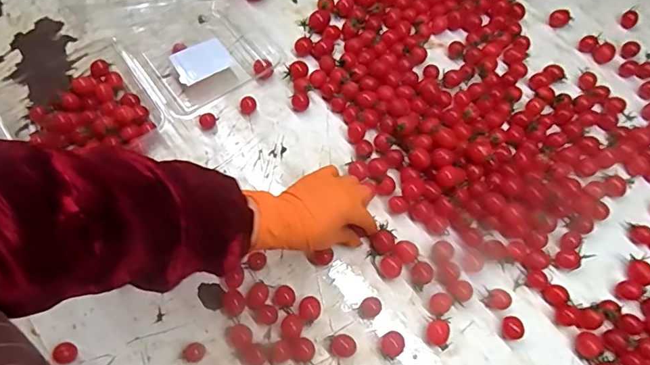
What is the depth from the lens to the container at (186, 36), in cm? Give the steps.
Opposite edges: (166, 110), (275, 48)
Physical size across the view ≈ 17.4 cm
Size in the image = √((275 - 166)² + (110 - 48)²) = 125 px
Focal length ≈ 460 px
Distance = focal length · physical size / size in the image = 460 · 17.4 / 125 = 64.0 cm
